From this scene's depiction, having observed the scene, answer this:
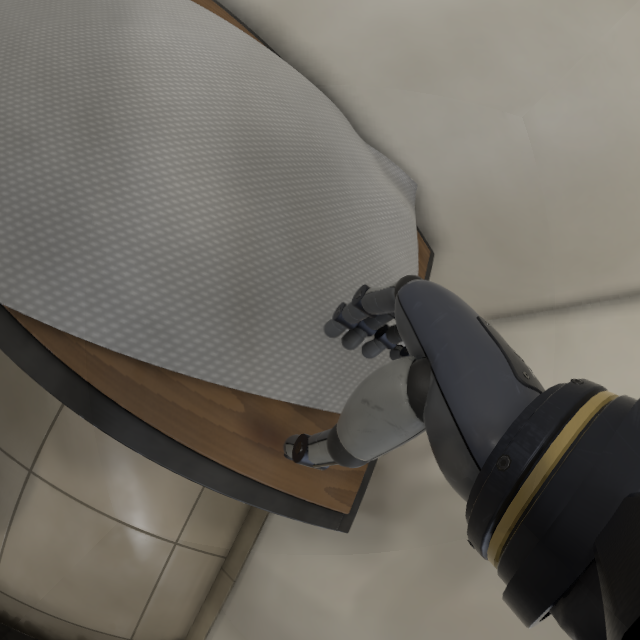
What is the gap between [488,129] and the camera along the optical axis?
11.50 inches

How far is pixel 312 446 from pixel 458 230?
1.428ft

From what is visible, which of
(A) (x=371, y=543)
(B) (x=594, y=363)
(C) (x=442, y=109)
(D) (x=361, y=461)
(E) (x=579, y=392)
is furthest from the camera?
(A) (x=371, y=543)

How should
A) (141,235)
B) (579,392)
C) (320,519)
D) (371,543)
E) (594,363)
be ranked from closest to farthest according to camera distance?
(579,392), (141,235), (320,519), (594,363), (371,543)

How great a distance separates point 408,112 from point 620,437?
42.2cm

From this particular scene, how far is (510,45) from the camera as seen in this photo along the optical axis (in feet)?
0.619

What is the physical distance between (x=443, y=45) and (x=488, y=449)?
409mm

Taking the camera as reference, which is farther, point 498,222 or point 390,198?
point 498,222

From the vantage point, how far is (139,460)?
49.7 centimetres

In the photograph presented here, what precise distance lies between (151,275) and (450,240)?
455 millimetres

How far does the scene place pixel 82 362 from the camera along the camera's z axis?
0.448ft

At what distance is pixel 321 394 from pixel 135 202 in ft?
0.698

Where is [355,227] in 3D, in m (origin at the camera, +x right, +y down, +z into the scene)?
(0.040, -0.105, 0.326)

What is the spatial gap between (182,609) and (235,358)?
79.2 centimetres

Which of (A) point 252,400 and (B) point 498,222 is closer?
(A) point 252,400

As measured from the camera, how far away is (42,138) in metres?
0.115

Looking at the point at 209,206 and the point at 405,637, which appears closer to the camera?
the point at 209,206

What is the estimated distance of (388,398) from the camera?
9.6cm

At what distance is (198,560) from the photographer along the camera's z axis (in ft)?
1.698

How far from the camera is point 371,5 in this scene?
213 mm

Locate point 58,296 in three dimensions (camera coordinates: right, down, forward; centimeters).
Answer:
(-15.3, -1.4, 12.8)

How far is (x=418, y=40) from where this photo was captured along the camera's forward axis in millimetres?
234

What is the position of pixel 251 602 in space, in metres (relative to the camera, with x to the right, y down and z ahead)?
(-0.151, 0.622, 0.438)
